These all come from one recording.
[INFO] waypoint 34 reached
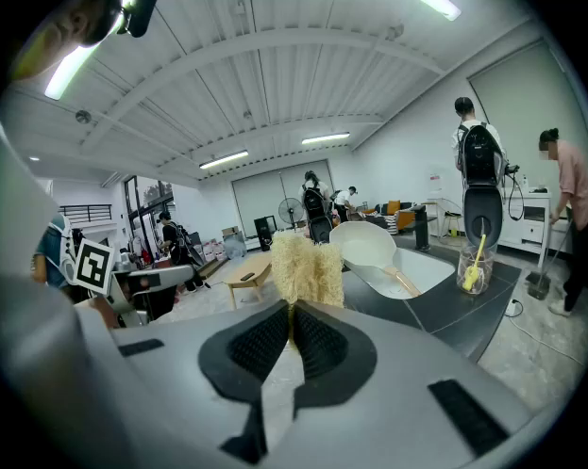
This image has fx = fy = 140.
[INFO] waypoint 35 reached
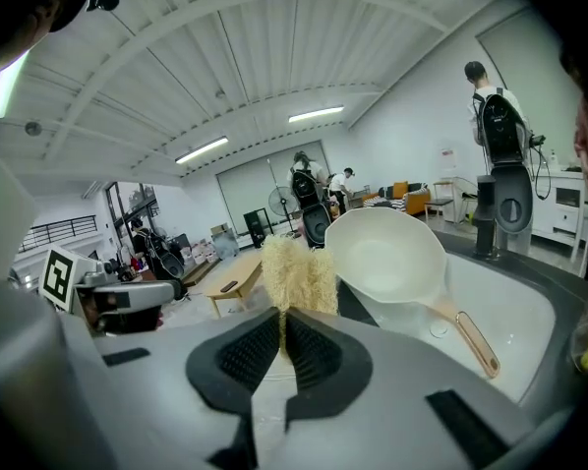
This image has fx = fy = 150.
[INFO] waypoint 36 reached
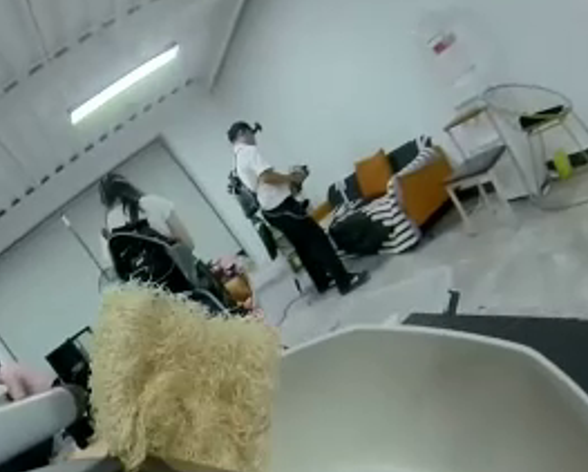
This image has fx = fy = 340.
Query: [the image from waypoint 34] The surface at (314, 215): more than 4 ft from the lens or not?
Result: Yes.
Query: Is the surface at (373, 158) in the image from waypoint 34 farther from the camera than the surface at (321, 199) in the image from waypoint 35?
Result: Yes.
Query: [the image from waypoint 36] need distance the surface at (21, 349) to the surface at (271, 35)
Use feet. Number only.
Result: 16.2
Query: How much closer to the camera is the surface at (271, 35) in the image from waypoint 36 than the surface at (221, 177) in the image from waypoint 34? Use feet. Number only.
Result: 3.3
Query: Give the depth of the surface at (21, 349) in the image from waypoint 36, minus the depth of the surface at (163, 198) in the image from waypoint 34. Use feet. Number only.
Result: -4.5
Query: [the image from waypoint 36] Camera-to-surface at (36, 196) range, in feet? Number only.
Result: 11.6
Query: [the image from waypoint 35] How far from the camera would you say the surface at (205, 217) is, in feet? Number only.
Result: 14.6
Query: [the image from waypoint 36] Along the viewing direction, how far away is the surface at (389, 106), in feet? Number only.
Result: 10.5
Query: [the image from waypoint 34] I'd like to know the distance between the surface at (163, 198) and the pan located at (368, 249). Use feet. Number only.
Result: 23.4
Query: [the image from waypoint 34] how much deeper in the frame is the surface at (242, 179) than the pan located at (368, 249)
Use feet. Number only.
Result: 13.2
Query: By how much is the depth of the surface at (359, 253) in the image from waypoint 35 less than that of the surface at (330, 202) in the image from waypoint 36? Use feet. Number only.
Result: 13.2
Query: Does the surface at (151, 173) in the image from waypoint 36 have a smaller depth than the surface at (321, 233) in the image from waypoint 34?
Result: No.
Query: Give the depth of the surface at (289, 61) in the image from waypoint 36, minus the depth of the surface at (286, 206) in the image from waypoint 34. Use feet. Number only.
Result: -2.5
